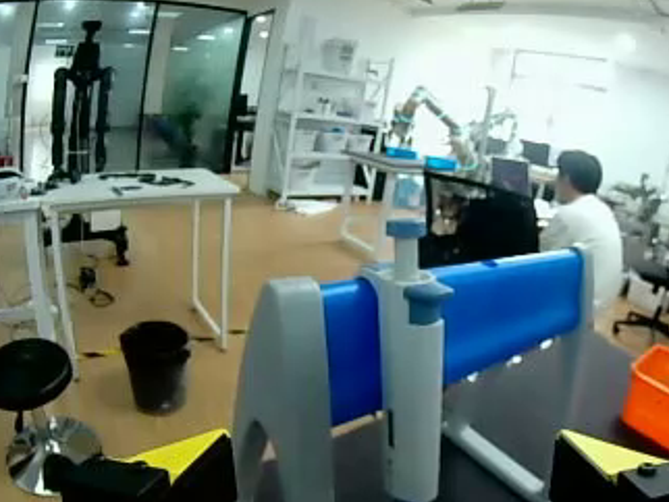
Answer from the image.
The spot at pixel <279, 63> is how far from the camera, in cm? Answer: 447.9
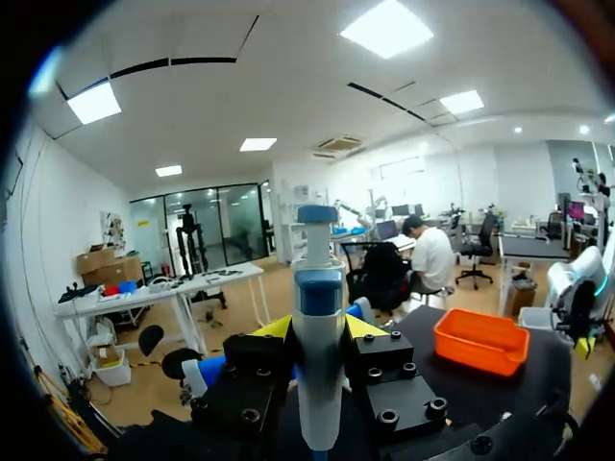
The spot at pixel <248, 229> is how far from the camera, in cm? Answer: 570.2
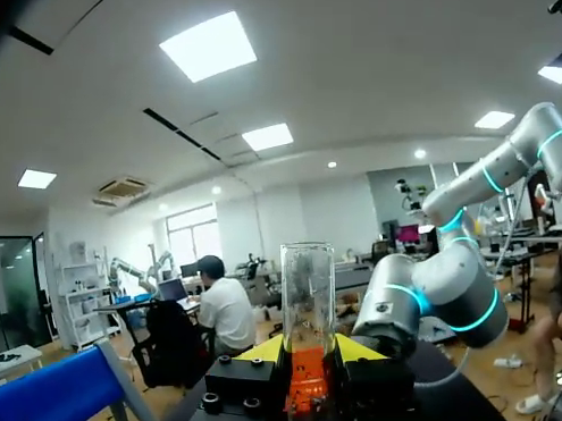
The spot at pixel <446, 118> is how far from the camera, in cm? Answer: 286.7
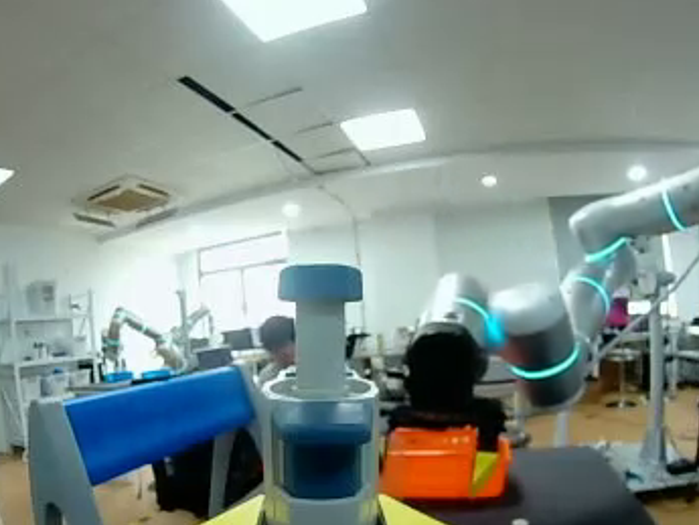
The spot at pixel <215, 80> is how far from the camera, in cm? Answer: 247.9
